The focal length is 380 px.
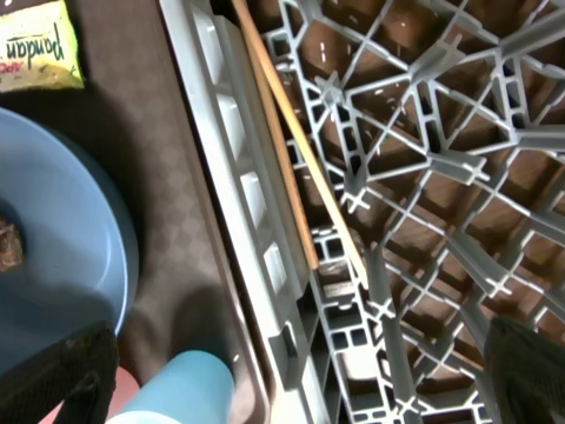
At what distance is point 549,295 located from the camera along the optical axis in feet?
0.773

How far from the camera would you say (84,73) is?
10.85 inches

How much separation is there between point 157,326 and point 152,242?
0.229ft

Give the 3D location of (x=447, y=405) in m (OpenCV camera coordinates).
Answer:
(0.119, 0.139, 0.268)

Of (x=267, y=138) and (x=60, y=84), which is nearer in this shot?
(x=267, y=138)

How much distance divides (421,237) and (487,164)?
6.2 cm

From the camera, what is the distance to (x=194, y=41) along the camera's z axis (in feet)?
0.544

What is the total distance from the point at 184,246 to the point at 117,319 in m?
0.080

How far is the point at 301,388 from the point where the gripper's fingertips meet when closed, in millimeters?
115

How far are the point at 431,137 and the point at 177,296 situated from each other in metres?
0.217

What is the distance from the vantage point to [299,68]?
0.771 ft

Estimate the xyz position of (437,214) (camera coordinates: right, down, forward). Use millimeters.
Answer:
(103, 2, 249)

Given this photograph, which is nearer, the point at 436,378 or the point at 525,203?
the point at 525,203

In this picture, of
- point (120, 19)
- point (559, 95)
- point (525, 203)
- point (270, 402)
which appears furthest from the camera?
point (270, 402)

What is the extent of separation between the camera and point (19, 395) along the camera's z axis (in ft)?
0.210

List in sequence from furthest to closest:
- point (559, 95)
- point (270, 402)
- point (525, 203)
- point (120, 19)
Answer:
point (270, 402) → point (120, 19) → point (525, 203) → point (559, 95)

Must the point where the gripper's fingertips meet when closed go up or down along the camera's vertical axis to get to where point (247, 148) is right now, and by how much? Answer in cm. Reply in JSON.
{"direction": "up", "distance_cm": 6.6}

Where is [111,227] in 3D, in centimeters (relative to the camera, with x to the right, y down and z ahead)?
(-12.9, 1.2, 29.4)

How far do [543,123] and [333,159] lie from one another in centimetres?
12.9

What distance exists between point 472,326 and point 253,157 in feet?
0.573

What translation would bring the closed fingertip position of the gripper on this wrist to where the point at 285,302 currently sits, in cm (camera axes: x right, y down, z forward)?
(-0.3, 1.2, 10.5)

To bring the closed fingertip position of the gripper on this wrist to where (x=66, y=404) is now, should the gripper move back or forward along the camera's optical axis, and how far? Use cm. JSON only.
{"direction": "back", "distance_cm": 2.0}

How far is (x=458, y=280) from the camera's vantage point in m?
0.256

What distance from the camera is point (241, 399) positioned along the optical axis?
309mm

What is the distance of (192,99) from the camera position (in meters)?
0.167

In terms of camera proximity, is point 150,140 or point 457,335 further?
point 150,140

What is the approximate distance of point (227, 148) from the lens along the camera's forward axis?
6.82 inches
